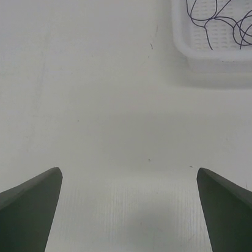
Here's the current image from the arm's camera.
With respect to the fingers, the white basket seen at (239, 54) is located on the right.
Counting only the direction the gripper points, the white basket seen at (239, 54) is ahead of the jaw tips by 229 mm.
